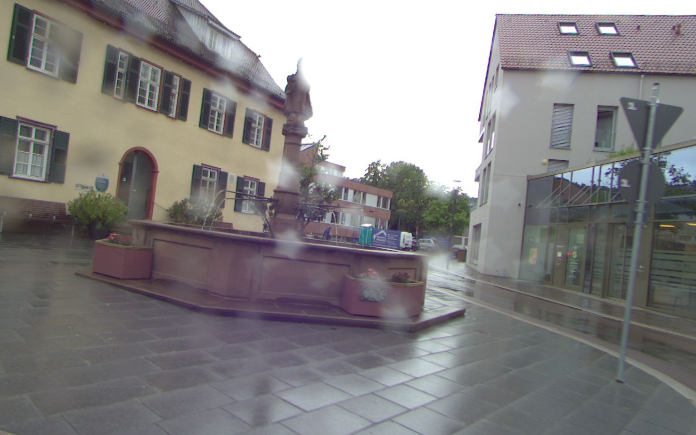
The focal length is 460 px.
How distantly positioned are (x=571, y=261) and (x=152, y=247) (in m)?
19.9

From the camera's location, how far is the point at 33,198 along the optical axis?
42.8 feet

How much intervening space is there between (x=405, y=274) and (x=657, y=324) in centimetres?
945

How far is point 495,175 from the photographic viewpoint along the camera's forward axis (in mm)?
25756

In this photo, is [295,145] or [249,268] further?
[295,145]

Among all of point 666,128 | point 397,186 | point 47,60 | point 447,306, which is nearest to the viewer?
point 666,128

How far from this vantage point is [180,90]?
694 inches

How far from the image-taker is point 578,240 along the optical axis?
72.9 feet

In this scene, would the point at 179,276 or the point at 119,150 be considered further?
the point at 119,150

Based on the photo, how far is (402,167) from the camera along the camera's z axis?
78803 millimetres

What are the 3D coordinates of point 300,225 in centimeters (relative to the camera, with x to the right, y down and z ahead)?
(-109, 19, 1054)

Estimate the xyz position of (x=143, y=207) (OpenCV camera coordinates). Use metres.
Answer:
(-8.14, -0.39, 17.91)

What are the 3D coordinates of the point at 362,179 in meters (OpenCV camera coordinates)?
(2.27, -6.13, 77.63)

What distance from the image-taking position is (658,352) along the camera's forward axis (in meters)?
9.12

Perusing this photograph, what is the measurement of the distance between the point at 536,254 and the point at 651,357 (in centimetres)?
1592

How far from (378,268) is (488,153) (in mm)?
25379

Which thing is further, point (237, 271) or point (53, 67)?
point (53, 67)

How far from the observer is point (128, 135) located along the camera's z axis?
15752 mm

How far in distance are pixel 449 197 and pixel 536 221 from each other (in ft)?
124

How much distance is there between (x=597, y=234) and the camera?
770 inches

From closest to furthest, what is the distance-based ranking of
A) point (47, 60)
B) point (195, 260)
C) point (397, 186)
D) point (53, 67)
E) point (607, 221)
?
point (195, 260) < point (53, 67) < point (47, 60) < point (607, 221) < point (397, 186)

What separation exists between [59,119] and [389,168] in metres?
65.3

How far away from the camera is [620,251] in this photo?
19633mm
